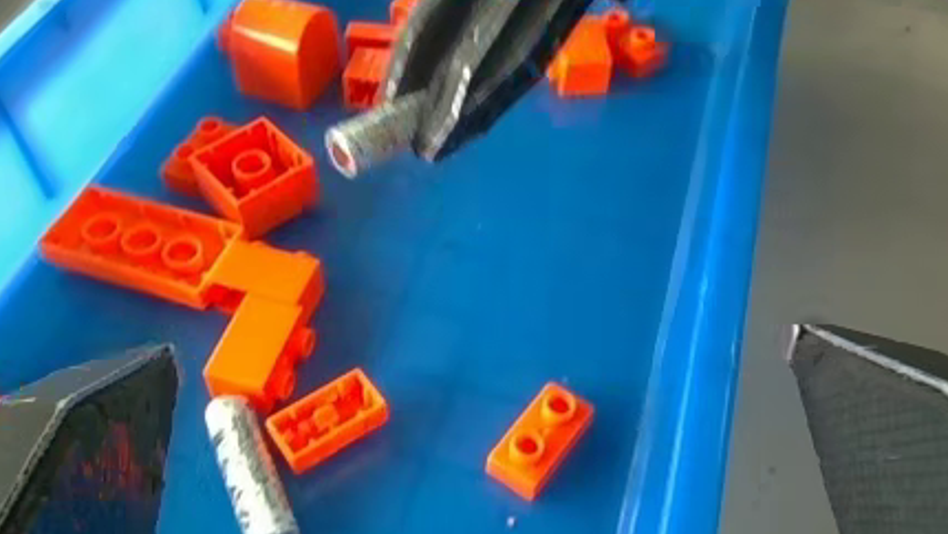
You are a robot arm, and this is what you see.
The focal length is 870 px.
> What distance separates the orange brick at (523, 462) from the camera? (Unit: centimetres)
I'd say 22.4 cm.
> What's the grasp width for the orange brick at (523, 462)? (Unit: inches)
0.6 in
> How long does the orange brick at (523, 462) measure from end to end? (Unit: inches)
Maybe 1.2 in.
